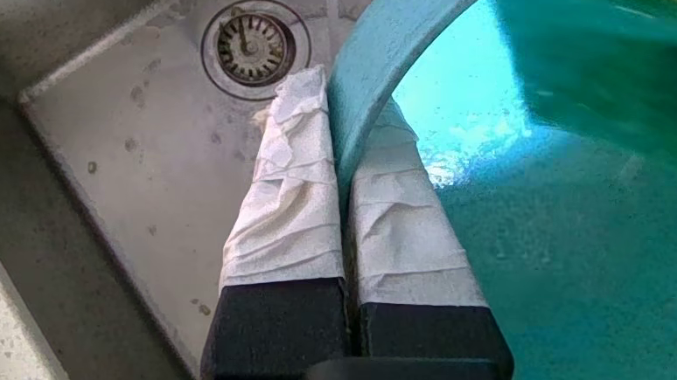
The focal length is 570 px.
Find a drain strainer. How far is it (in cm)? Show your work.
Location: (255, 33)
Edge pixels: (214, 82), (293, 11)
Size in the image = sqrt((293 - 214)^2 + (82 - 11)^2) = 106 px
Real size ≈ 11.4 cm
Depth = focal length * real size / size in the image = 570 * 11.4 / 106 = 61.3 cm
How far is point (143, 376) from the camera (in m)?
0.434
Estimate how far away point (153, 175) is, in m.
0.566
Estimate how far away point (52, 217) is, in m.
0.477
